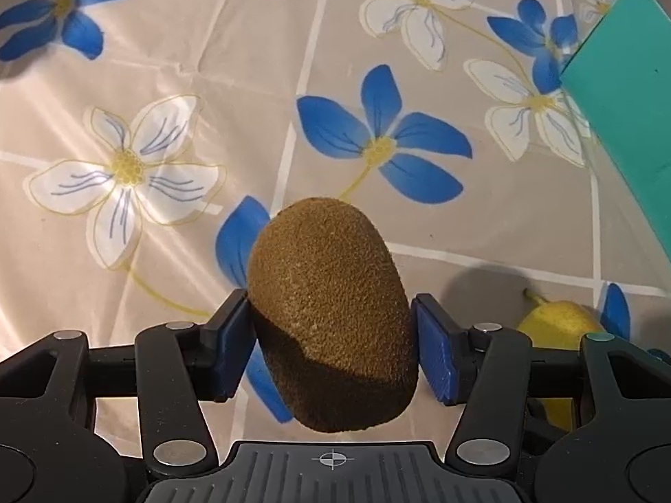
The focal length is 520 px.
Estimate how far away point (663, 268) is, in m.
0.297
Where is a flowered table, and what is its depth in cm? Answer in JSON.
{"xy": [165, 69], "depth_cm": 30.3}
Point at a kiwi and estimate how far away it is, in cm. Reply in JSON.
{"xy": [333, 324], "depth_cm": 12.2}
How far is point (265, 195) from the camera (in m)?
0.276
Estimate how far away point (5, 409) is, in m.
0.063
